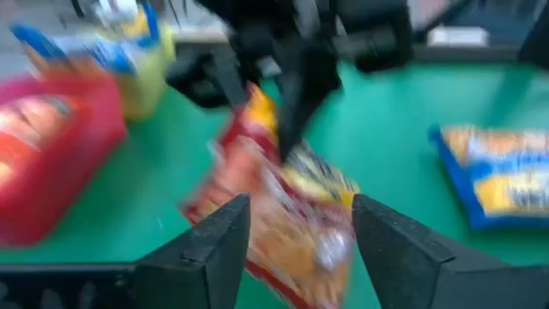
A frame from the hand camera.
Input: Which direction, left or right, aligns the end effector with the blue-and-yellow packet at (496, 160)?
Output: right
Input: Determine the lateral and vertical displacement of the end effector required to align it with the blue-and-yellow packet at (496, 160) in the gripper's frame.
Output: 7.1 inches to the right, 1.1 inches down
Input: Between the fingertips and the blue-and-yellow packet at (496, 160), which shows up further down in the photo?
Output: the fingertips
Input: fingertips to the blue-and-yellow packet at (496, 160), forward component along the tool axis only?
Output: 5.0 inches
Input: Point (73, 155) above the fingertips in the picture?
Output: yes
